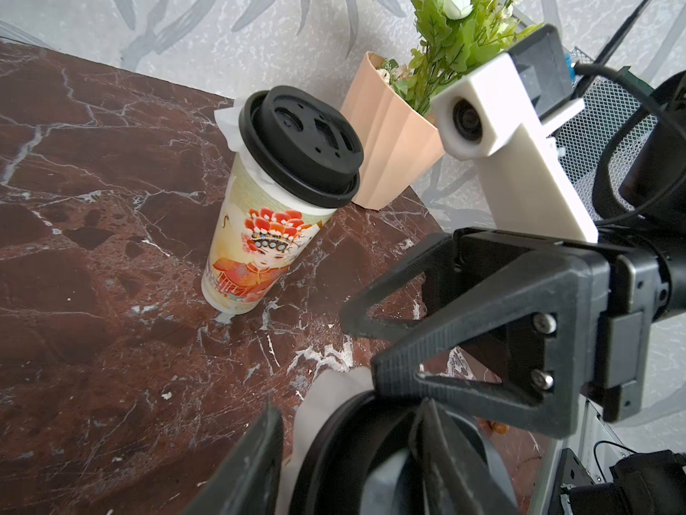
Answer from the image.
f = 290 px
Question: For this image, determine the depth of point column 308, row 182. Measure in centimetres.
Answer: 17.6 cm

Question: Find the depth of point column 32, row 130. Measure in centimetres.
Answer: 28.5 cm

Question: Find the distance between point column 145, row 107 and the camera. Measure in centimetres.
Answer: 38.5 cm

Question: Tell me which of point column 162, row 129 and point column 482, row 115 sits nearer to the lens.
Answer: Point column 482, row 115

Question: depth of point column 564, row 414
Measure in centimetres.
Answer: 10.8 cm

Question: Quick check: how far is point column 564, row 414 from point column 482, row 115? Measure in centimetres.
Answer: 11.3 cm

